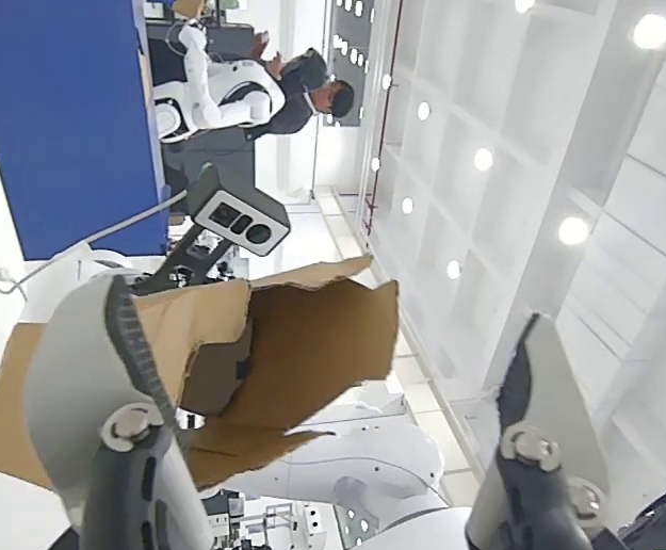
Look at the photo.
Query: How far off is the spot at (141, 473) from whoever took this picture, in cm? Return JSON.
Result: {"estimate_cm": 8.2}
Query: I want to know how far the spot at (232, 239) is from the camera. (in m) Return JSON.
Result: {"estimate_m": 0.357}
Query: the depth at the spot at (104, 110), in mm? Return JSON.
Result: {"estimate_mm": 1105}
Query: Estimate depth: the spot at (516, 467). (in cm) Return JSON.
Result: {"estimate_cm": 8.5}
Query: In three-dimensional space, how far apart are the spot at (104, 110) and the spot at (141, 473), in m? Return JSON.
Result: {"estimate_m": 1.182}
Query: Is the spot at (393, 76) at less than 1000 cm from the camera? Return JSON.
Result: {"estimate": true}
